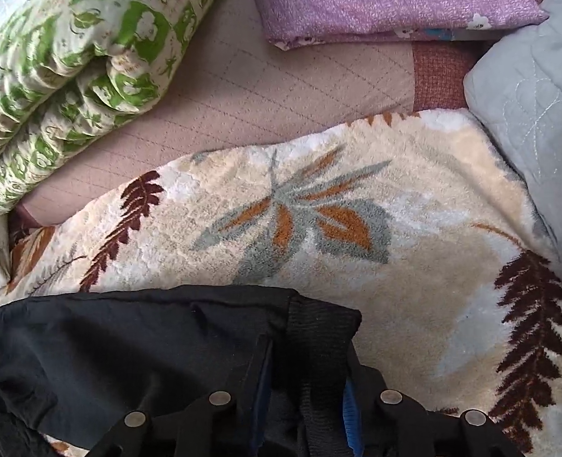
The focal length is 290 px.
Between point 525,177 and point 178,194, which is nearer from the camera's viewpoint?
point 525,177

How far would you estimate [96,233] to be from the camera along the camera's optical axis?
32.0 centimetres

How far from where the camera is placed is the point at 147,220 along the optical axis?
0.291 m

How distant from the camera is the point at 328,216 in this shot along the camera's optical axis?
22.1 cm

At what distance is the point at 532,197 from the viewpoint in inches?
6.17

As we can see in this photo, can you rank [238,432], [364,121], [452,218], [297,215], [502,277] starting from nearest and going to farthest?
[238,432] < [502,277] < [452,218] < [297,215] < [364,121]

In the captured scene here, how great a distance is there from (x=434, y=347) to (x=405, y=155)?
168 millimetres

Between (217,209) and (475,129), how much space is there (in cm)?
26.0

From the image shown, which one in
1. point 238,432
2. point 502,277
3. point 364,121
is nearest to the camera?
point 238,432

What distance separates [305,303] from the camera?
14.1 cm

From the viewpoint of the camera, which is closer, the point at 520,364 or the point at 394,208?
the point at 520,364

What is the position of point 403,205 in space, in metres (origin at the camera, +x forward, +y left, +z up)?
(0.207, -0.094, 0.020)

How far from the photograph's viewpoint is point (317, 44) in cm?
22.5

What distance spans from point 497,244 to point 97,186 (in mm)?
463

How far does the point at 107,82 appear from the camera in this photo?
0.616ft

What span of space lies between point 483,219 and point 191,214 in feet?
0.840

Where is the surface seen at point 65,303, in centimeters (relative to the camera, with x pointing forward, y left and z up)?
(22.9, 23.1, -6.8)

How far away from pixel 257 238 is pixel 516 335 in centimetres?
20.5

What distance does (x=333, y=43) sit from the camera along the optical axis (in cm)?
22.4

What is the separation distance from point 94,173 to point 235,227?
0.818 ft

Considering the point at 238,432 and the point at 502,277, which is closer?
the point at 238,432

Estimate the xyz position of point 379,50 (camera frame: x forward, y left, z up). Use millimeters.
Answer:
(224, -88, 176)

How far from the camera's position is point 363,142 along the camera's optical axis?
0.849 ft
